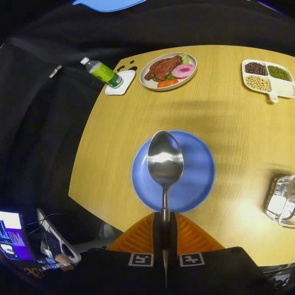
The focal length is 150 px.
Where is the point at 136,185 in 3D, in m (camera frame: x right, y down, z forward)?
(-0.029, 0.105, 0.346)

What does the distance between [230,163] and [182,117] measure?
0.584 ft

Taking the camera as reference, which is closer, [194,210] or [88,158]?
[194,210]

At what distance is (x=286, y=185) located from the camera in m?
0.15

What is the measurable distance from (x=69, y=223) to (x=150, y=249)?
1.07 m

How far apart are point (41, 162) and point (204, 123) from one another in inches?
37.53

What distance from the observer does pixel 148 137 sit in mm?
398

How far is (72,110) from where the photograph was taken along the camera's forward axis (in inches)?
35.43

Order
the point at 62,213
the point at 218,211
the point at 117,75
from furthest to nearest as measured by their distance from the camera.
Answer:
the point at 62,213 > the point at 117,75 > the point at 218,211

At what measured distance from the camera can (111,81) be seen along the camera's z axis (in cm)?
51.4

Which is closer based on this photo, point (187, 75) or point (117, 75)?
point (187, 75)

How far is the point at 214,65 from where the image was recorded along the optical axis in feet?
1.21

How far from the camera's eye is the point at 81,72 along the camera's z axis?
793 mm

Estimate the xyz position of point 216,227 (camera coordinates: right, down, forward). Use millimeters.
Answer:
(136, 187, 232)

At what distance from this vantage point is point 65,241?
0.48 metres

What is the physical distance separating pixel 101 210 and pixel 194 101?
0.46 meters

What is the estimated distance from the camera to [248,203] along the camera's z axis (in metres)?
0.22
